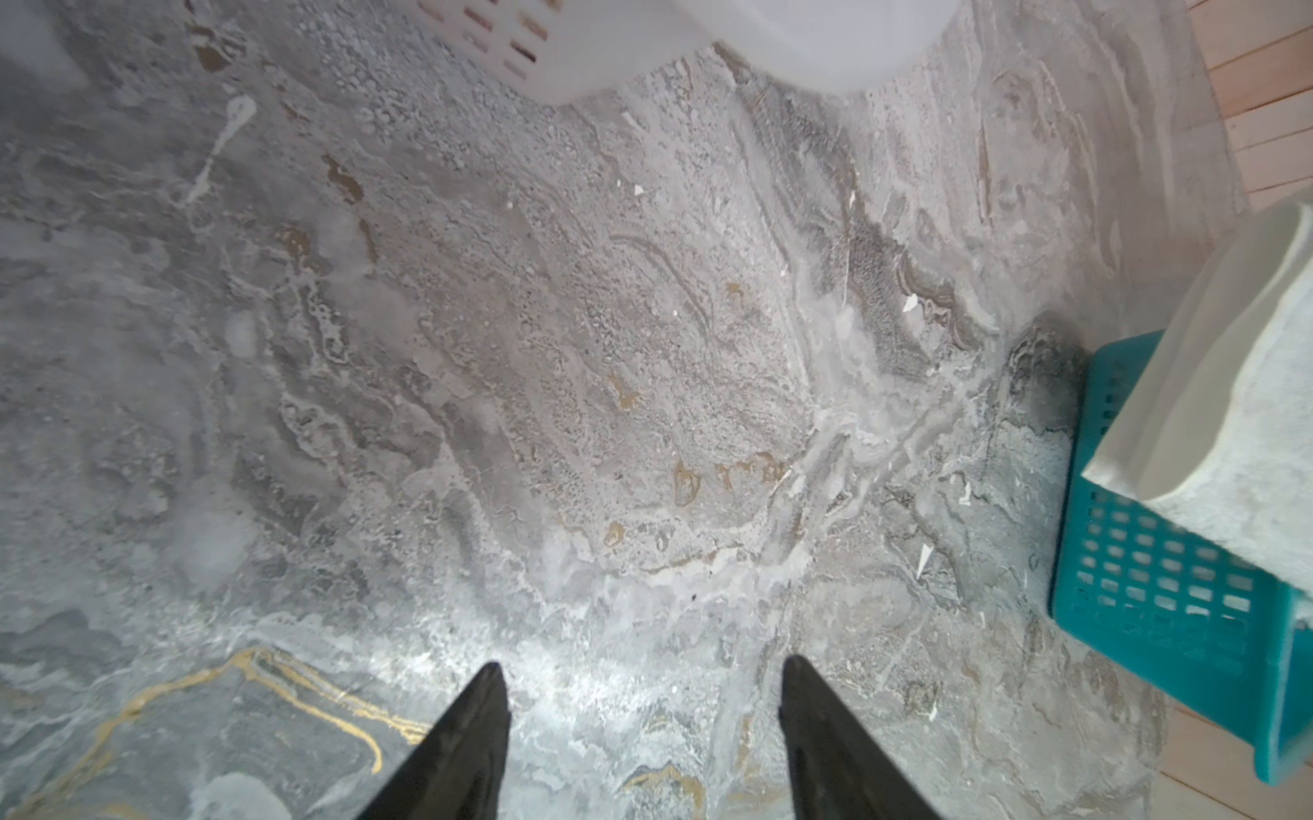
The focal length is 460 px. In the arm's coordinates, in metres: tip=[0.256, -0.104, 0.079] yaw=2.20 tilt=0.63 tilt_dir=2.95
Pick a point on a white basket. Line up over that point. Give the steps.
White basket: at (563, 49)
Going straight down, the gripper lands at: (541, 575)
Error right in the image ≈ -0.008 m (measured parallel to the ground, though from here the point appears right of the landing spot)
Error up in the image ≈ 0.126 m
Image right, in the arm's axes = (cos(yaw), sin(yaw)) = (cos(2.20), sin(2.20)) = (-0.589, 0.808)
Image up, in the arm's axes = (-sin(yaw), cos(yaw)) = (-0.808, -0.589)
Move = error right * image right + error up * image up = -0.008 * (-0.589, 0.808) + 0.126 * (-0.808, -0.589) = (-0.097, -0.081) m
Target = tip + move = (0.256, -0.104) + (-0.097, -0.081) = (0.159, -0.185) m
Length of the move = sqrt((-0.097)^2 + (-0.081)^2) = 0.126 m
Already lined up (within 0.02 m)? 0.126 >= 0.02, so no
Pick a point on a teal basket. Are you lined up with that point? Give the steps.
Teal basket: at (1156, 596)
Going straight down, the gripper lands at: (541, 575)
Error right in the image ≈ 0.376 m
Error up in the image ≈ -0.062 m
Image right, in the arm's axes = (cos(yaw), sin(yaw)) = (cos(2.20), sin(2.20)) = (-0.589, 0.808)
Image up, in the arm's axes = (-sin(yaw), cos(yaw)) = (-0.808, -0.589)
Move = error right * image right + error up * image up = 0.376 * (-0.589, 0.808) + (-0.062) * (-0.808, -0.589) = (-0.171, 0.340) m
Target = tip + move = (0.256, -0.104) + (-0.171, 0.340) = (0.085, 0.236) m
Length of the move = sqrt((-0.171)^2 + 0.340^2) = 0.381 m
Lined up (within 0.02 m)? 0.381 >= 0.02, so no
